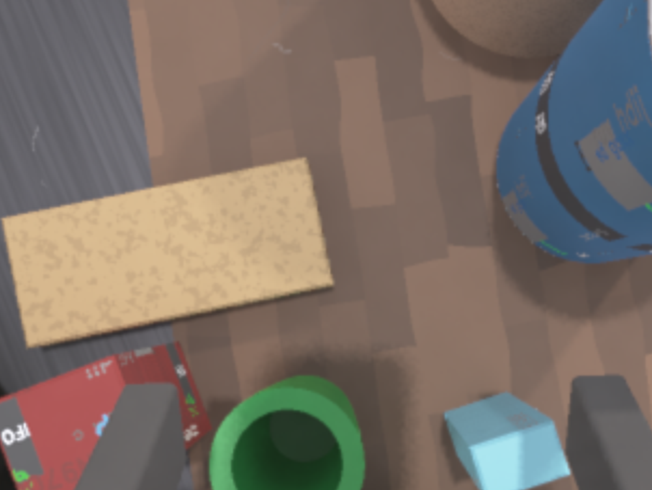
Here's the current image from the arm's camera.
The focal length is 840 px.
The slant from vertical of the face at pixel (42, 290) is 90 degrees.
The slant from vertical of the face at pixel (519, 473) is 89 degrees.
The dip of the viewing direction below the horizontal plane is 85 degrees.
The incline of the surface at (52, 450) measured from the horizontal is 0 degrees.
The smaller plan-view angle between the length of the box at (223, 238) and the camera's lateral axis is 12 degrees.
